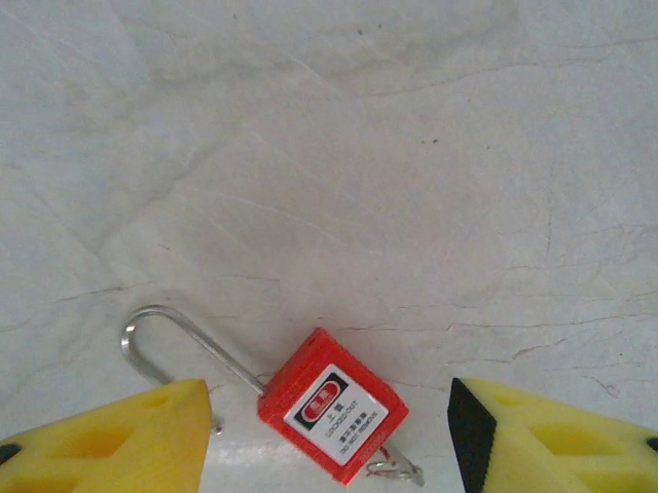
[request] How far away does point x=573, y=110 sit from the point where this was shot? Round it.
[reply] about 18 cm
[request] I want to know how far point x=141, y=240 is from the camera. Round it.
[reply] about 16 cm
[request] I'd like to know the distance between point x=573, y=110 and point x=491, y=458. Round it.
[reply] about 17 cm
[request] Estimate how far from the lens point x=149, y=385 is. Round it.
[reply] about 16 cm
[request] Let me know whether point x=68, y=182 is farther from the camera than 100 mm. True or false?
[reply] true
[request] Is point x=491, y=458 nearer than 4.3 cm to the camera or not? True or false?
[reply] false
